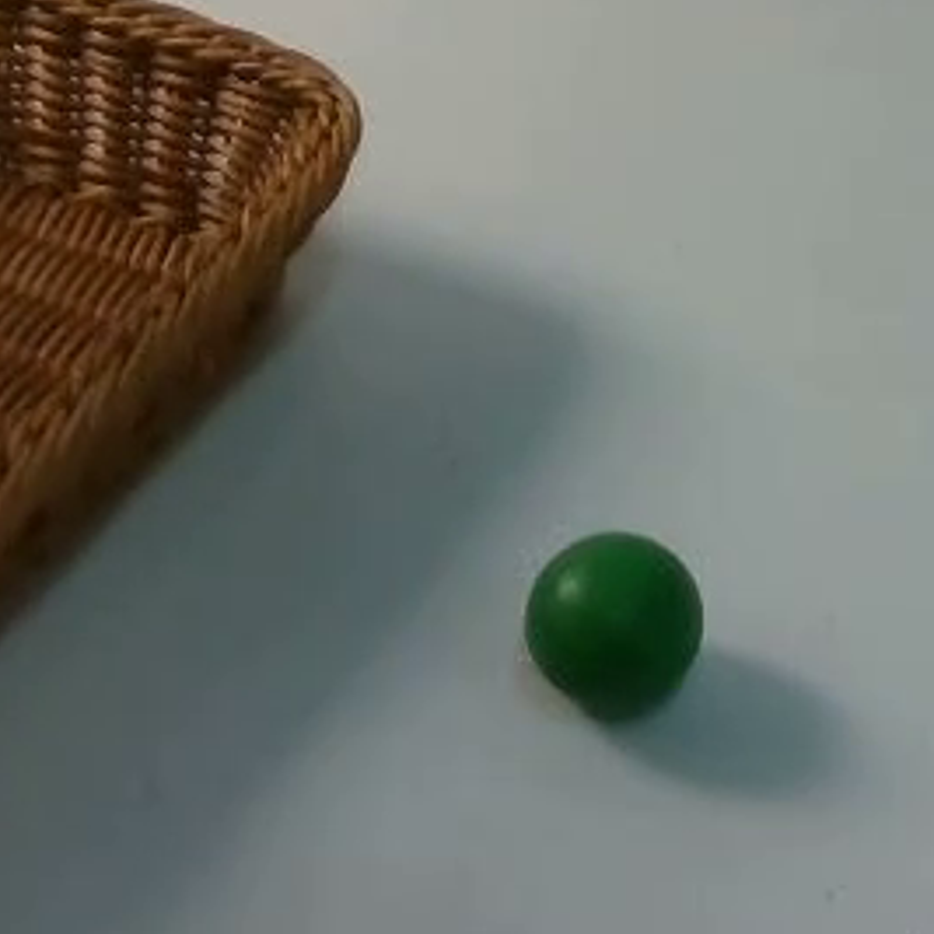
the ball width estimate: 0.04 metres
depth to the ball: 0.52 metres
